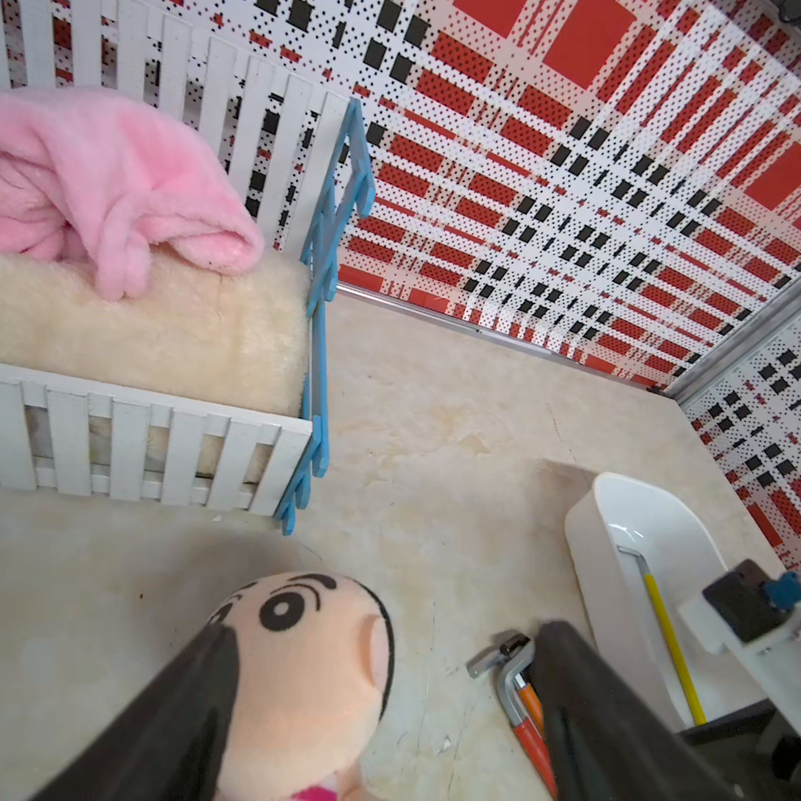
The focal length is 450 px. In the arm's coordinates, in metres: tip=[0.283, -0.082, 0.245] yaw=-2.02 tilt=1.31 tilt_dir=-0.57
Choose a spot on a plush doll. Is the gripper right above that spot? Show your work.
Plush doll: at (311, 624)
Where the gripper would land: (234, 775)
Offset right in the picture ≈ 0.019 m
Offset up in the picture ≈ 0.051 m
Picture right, in the arm's axes = (cos(yaw), sin(yaw)) = (cos(-2.02), sin(-2.02)) = (-0.434, -0.901)
Picture up, in the arm's axes = (-sin(yaw), cos(yaw)) = (0.901, -0.434)
Move = offset right · picture right + offset up · picture up = 0.019 · (-0.434, -0.901) + 0.051 · (0.901, -0.434) = (0.038, -0.039) m
New position = tip + move = (0.283, -0.082) + (0.038, -0.039) = (0.321, -0.121) m
Distance to move = √(0.038² + (-0.039)²) = 0.054 m
Lined up (within 0.02 m)? 0.054 ≥ 0.02, so no
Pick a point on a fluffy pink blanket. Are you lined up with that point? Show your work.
Fluffy pink blanket: at (65, 172)
Where the gripper would land: (234, 775)
Offset right in the picture ≈ -0.163 m
Offset up in the picture ≈ 0.219 m
Picture right, in the arm's axes = (cos(yaw), sin(yaw)) = (cos(-2.02), sin(-2.02)) = (-0.434, -0.901)
Picture up, in the arm's axes = (-sin(yaw), cos(yaw)) = (0.901, -0.434)
Move = offset right · picture right + offset up · picture up = -0.163 · (-0.434, -0.901) + 0.219 · (0.901, -0.434) = (0.268, 0.052) m
New position = tip + move = (0.283, -0.082) + (0.268, 0.052) = (0.551, -0.030) m
Distance to move = √(0.268² + 0.052²) = 0.273 m
Lined up (within 0.02 m)? 0.273 ≥ 0.02, so no
